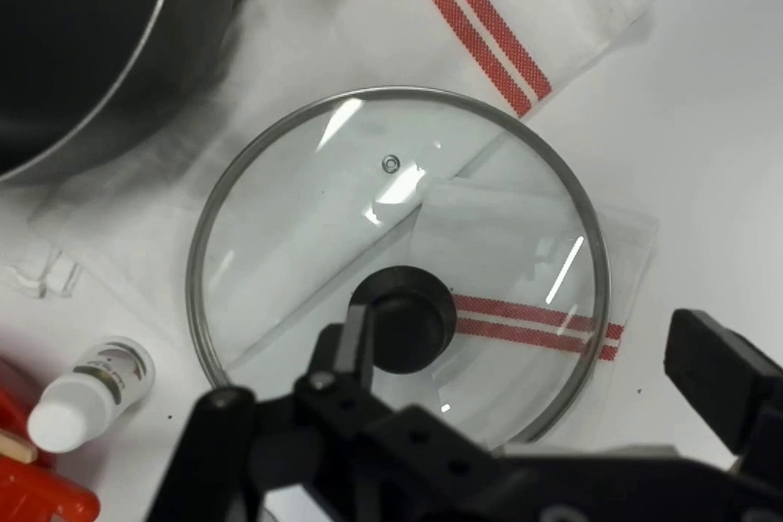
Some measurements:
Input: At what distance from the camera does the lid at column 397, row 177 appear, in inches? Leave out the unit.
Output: 12.3
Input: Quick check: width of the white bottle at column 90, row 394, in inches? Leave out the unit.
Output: 1.4
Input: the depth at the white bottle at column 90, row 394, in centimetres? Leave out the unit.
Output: 28.1
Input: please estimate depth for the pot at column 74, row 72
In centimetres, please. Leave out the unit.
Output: 29.2
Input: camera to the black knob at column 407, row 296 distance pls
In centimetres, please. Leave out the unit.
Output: 26.6
